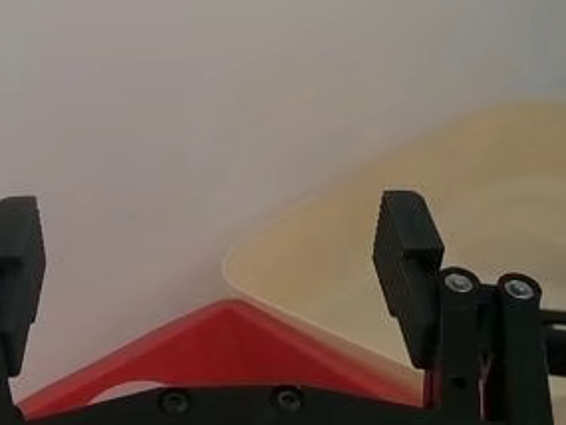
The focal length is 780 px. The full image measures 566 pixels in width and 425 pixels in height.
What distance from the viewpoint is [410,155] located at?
633 millimetres

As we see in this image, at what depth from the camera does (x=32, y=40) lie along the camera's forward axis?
1.285 feet

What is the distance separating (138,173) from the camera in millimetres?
464

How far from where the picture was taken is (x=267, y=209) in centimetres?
55.6

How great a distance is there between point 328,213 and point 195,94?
0.15 m

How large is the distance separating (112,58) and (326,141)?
0.20 metres

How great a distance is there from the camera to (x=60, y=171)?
1.399 feet

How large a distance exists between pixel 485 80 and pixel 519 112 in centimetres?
4.0

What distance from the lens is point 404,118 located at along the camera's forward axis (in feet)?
2.06

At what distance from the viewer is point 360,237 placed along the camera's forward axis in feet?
2.00

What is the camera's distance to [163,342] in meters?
0.46

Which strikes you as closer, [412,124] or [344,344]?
[344,344]

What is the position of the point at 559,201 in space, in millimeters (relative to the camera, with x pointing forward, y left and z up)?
(663, -221, 10)

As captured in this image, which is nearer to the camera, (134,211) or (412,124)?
(134,211)

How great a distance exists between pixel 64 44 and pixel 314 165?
0.23 m

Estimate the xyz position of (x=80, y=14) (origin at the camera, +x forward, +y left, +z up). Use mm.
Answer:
(405, 109, 106)

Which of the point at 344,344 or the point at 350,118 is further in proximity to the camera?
the point at 350,118

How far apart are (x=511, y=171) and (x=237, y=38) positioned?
31.2cm

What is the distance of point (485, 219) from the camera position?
66.1cm

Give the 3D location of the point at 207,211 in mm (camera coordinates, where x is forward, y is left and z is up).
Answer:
(511, 50, 1)

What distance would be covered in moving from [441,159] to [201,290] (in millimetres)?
245
